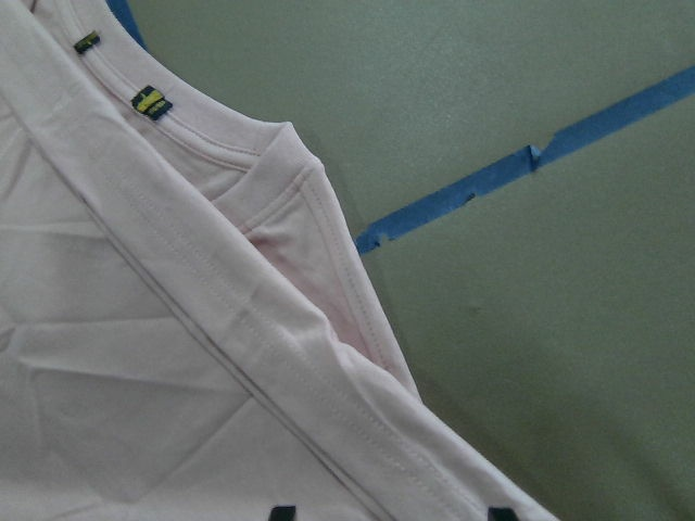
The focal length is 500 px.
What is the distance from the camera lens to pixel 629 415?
0.166 m

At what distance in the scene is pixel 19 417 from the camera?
19.8 centimetres

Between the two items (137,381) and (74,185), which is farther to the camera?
(74,185)

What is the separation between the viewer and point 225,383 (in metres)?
0.189

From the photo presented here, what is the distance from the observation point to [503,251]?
0.609ft

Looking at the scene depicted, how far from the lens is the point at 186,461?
7.26 inches

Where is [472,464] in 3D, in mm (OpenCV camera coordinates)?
(42, 69, 169)

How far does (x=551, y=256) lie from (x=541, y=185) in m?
0.028

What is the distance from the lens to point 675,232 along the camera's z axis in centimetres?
17.8

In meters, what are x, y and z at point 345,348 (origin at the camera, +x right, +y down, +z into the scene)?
(-0.001, 0.033, 0.184)

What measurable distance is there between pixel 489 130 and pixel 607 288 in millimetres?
74

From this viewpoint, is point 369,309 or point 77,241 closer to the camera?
point 369,309

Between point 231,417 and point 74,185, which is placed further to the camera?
point 74,185

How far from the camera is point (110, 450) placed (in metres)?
0.190

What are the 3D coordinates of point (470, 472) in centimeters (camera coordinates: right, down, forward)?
(4.1, 7.2, 16.9)

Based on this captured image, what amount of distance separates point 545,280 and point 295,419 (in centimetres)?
10.3

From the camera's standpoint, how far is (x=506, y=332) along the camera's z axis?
7.03 inches

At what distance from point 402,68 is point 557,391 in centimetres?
14.0

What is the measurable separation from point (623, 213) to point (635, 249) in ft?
0.045

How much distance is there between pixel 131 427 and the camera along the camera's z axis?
0.190 m

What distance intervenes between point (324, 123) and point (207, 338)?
0.326 ft
